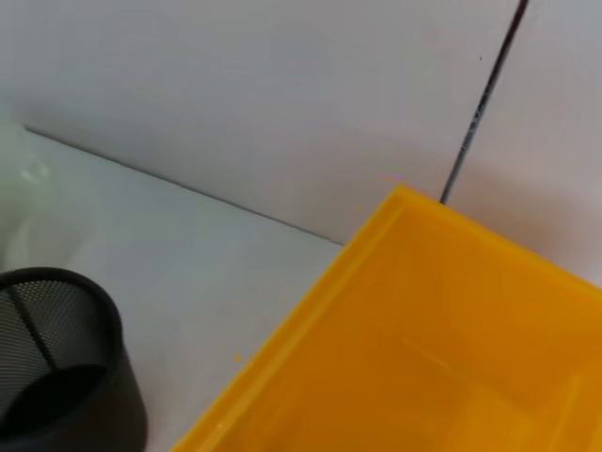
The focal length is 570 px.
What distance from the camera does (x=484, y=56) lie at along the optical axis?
0.284 metres

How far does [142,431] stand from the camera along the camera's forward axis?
31.2 centimetres

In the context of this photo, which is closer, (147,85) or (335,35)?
(335,35)

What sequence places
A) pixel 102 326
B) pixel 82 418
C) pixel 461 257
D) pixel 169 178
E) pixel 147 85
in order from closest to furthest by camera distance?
pixel 82 418, pixel 102 326, pixel 461 257, pixel 147 85, pixel 169 178

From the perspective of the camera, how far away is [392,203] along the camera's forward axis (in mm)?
313

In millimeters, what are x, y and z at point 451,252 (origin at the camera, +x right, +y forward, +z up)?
(81, 321, -14)

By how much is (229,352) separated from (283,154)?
5.29 inches

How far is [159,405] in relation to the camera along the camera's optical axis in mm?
337

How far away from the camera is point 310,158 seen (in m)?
0.376

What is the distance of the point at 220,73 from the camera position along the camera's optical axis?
13.72 inches

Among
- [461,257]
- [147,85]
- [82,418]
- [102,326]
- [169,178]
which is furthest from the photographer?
[169,178]

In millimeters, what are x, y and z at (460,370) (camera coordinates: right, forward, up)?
(98, 366, -91)

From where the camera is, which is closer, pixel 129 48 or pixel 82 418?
pixel 82 418

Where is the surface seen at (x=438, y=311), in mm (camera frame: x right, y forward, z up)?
(81, 351, -52)

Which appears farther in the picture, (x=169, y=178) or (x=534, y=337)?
(x=169, y=178)

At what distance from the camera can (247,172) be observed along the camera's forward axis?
1.342ft

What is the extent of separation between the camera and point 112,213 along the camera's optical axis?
425 mm

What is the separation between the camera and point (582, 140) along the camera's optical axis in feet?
0.980

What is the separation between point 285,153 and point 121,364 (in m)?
0.183

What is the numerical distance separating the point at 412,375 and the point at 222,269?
0.147 m

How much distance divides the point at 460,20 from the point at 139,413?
0.256 metres

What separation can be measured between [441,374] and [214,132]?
21.9cm

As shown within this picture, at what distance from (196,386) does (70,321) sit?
9.3cm
